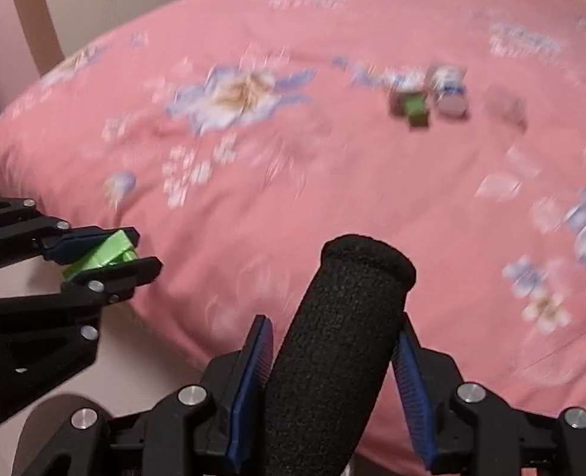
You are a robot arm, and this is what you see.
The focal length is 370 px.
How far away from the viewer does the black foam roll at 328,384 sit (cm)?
~9.2 centimeters
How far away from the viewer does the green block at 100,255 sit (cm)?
~18.0 centimeters
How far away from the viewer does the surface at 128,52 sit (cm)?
~74.0 centimeters
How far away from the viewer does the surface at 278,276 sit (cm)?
~33.4 centimeters
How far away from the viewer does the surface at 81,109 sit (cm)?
~58.0 centimeters
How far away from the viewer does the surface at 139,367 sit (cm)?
~84.1 centimeters
